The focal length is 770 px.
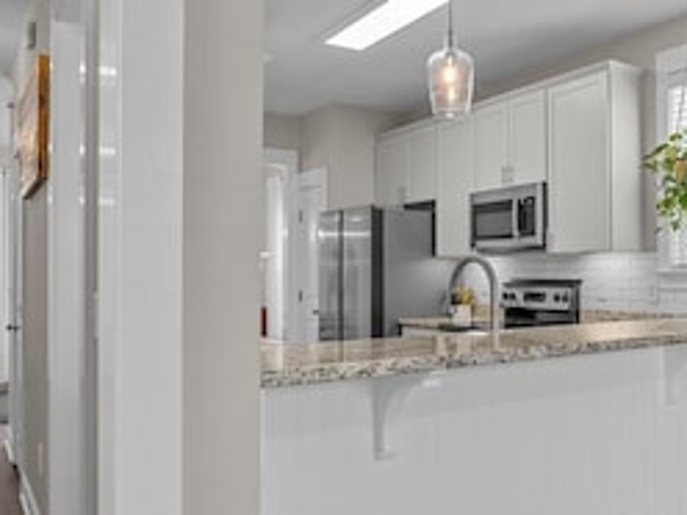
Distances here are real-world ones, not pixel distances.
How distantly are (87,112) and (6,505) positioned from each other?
2818 mm

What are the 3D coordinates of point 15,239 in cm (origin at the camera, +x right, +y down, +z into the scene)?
(-182, -9, 494)

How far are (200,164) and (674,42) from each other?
316 centimetres

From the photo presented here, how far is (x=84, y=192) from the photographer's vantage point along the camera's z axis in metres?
2.40

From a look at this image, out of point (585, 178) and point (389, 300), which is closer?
point (585, 178)

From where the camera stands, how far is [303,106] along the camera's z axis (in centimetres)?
621

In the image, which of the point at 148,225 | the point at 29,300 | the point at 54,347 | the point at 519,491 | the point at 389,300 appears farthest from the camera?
the point at 389,300

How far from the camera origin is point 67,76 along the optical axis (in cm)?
301

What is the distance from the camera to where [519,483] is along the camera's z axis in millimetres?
1946

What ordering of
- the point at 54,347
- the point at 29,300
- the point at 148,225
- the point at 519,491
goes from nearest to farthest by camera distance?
1. the point at 148,225
2. the point at 519,491
3. the point at 54,347
4. the point at 29,300

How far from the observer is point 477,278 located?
5.31m

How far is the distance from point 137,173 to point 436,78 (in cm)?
154

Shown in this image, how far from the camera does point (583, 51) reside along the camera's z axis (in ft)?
14.5

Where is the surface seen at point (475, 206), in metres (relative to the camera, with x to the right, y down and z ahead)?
(0.87, -0.32, 4.89)

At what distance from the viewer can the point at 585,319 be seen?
4.31 m

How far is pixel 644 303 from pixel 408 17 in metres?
1.94

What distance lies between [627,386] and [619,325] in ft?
1.13

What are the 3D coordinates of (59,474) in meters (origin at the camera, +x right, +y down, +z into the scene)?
(-0.96, 0.78, 2.97)

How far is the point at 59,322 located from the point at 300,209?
3.53 metres

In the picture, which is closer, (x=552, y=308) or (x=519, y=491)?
(x=519, y=491)

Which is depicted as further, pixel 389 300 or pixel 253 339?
pixel 389 300

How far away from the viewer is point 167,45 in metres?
1.37

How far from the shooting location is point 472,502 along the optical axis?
1874mm
